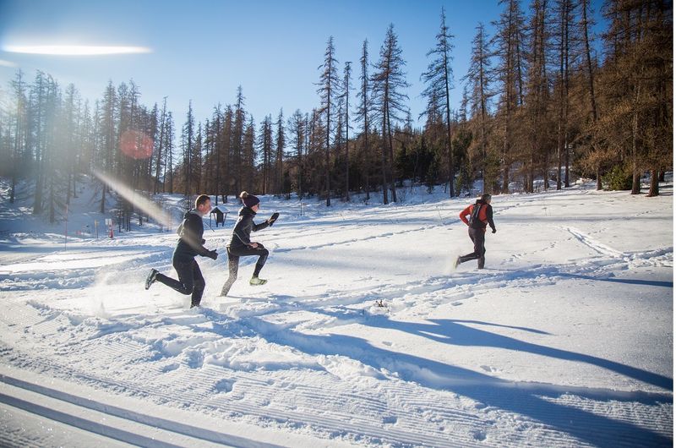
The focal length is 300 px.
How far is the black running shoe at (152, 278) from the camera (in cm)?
468.8
